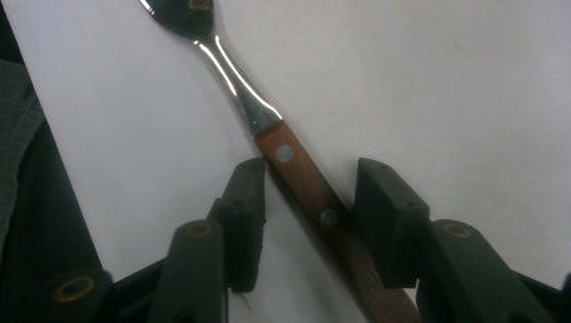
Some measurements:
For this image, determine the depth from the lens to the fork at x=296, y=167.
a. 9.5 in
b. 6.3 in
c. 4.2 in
c.
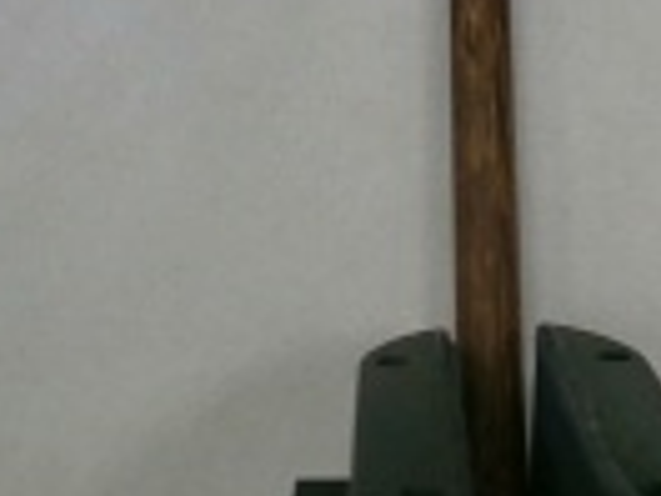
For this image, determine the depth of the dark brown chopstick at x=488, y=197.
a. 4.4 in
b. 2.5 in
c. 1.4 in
a.
